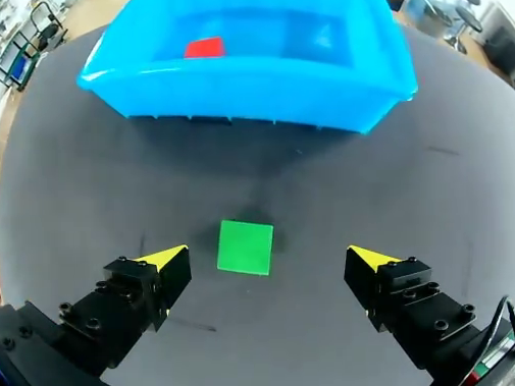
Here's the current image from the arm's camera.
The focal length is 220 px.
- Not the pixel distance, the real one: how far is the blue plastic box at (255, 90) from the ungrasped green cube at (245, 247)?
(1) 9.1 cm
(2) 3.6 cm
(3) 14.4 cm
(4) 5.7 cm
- 1
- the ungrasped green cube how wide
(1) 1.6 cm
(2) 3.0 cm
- 2
